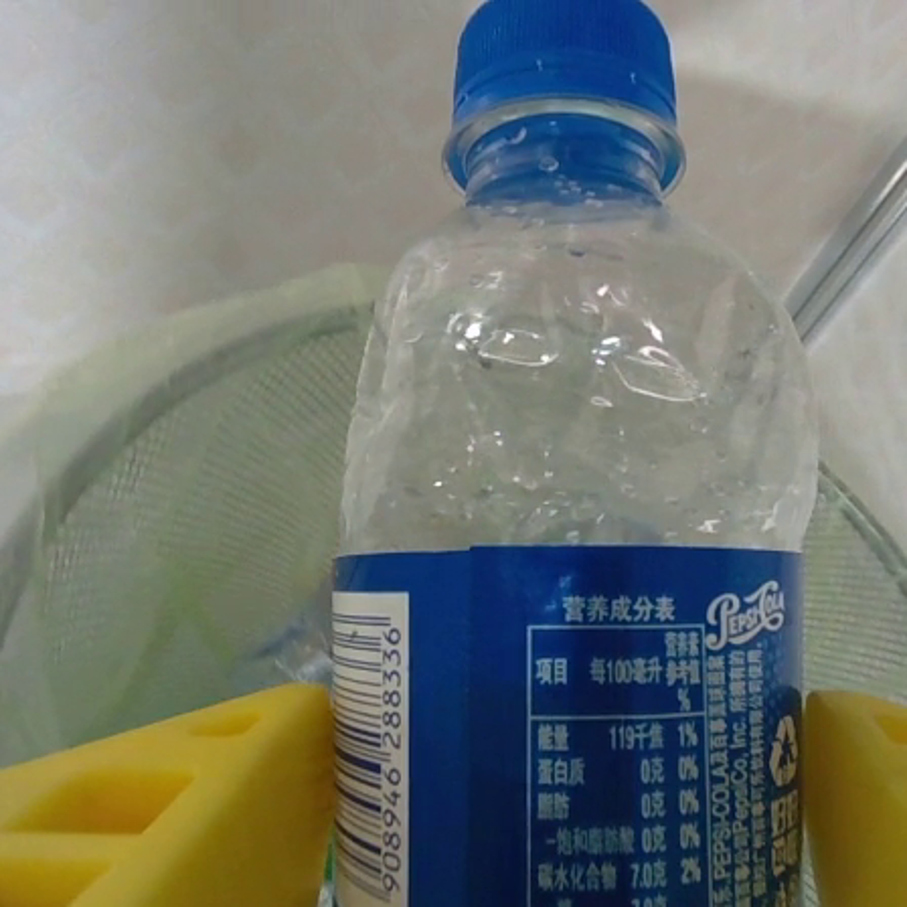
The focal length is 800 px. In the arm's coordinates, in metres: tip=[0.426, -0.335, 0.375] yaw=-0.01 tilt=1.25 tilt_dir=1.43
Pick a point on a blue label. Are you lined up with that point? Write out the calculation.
Blue label: pixel (569, 719)
Where the gripper would land if it went straight down: (568, 729)
Error right in the image: about -0.009 m
Error up in the image: about -0.009 m
Image right, in the arm's axes = (cos(yaw), sin(yaw)) = (cos(-0.01), sin(-0.01)) = (1.000, -0.010)
Image up, in the arm's axes = (-sin(yaw), cos(yaw)) = (0.010, 1.000)
Move = error right * image right + error up * image up = -0.009 * (1.000, -0.010) + (-0.009) * (0.010, 1.000) = (-0.009, -0.009) m
Target = tip + move = (0.426, -0.335) + (-0.009, -0.009) = (0.417, -0.344) m
Length of the move = sqrt((-0.009)^2 + (-0.009)^2) = 0.013 m
Lined up (within 0.02 m)? 0.013 < 0.02, so yes
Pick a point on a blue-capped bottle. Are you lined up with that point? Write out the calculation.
Blue-capped bottle: pixel (578, 490)
Where the gripper would land if it went straight down: (568, 729)
Error right in the image: about -0.010 m
Error up in the image: about 0.012 m
Image right, in the arm's axes = (cos(yaw), sin(yaw)) = (cos(-0.01), sin(-0.01)) = (1.000, -0.010)
Image up, in the arm's axes = (-sin(yaw), cos(yaw)) = (0.010, 1.000)
Move = error right * image right + error up * image up = -0.010 * (1.000, -0.010) + 0.012 * (0.010, 1.000) = (-0.010, 0.012) m
Target = tip + move = (0.426, -0.335) + (-0.010, 0.012) = (0.416, -0.323) m
Length of the move = sqrt((-0.010)^2 + 0.012^2) = 0.016 m
Lined up (within 0.02 m)? 0.016 < 0.02, so yes
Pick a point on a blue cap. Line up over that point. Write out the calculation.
Blue cap: pixel (525, 49)
Where the gripper would land if it went straight down: (568, 729)
Error right in the image: about -0.025 m
Error up in the image: about 0.065 m
Image right, in the arm's axes = (cos(yaw), sin(yaw)) = (cos(-0.01), sin(-0.01)) = (1.000, -0.010)
Image up, in the arm's axes = (-sin(yaw), cos(yaw)) = (0.010, 1.000)
Move = error right * image right + error up * image up = -0.025 * (1.000, -0.010) + 0.065 * (0.010, 1.000) = (-0.024, 0.065) m
Target = tip + move = (0.426, -0.335) + (-0.024, 0.065) = (0.402, -0.270) m
Length of the move = sqrt((-0.024)^2 + 0.065^2) = 0.069 m
Already lined up (within 0.02 m)? 0.069 >= 0.02, so no
